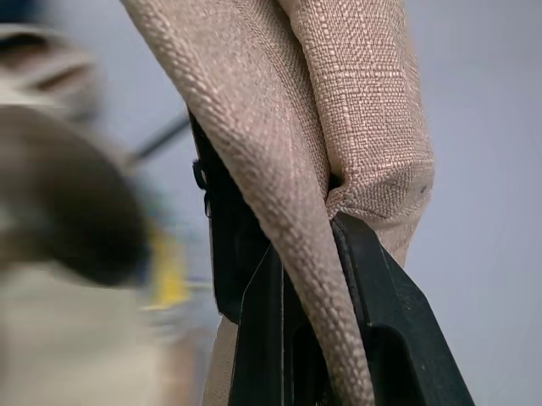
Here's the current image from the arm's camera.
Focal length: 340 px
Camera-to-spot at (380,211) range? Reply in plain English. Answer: Somewhere near 0.094 m.
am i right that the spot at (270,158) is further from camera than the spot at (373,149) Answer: nope
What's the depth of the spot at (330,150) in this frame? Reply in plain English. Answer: 0.089 m.
